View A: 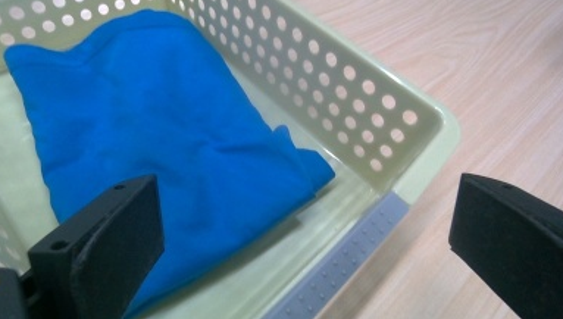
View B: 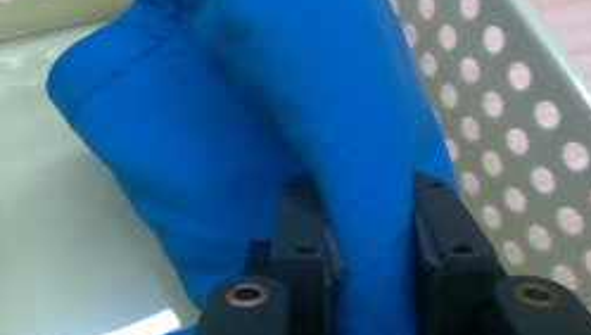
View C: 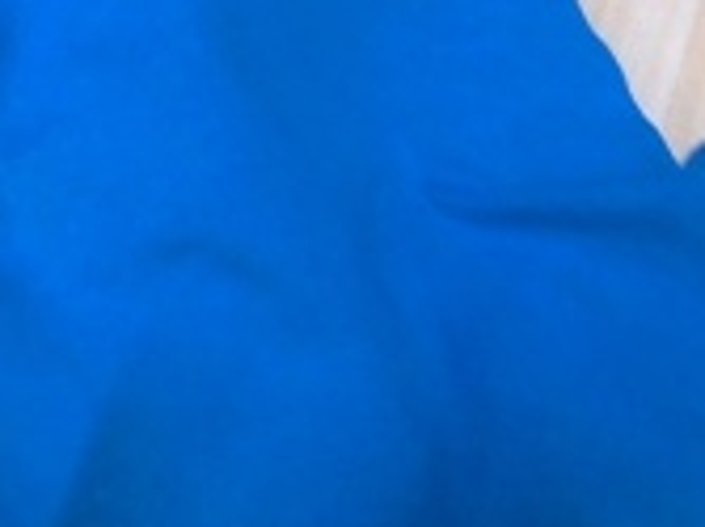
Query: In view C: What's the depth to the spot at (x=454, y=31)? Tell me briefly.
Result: 175 millimeters.
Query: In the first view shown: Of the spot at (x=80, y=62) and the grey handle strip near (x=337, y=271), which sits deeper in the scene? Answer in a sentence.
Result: The spot at (x=80, y=62) lies farther out.
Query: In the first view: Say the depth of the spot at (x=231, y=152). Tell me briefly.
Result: Roughly 215 millimeters from the viewpoint.
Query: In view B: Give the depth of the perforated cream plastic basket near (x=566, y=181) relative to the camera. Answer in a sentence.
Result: The perforated cream plastic basket near (x=566, y=181) sits about 154 millimeters away.
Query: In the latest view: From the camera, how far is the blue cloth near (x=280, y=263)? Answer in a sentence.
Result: It's about 137 millimeters away.
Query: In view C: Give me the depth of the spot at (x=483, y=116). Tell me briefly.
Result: 168 millimeters from the camera.
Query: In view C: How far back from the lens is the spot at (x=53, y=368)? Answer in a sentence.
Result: I'd estimate 133 millimeters.
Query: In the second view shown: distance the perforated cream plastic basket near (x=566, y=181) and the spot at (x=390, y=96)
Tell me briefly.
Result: About 90 millimeters.
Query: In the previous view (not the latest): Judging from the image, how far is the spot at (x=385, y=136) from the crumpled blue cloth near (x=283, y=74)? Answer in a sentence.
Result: My estimate is 21 millimeters.
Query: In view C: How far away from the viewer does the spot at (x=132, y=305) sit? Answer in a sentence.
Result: That's 136 millimeters.
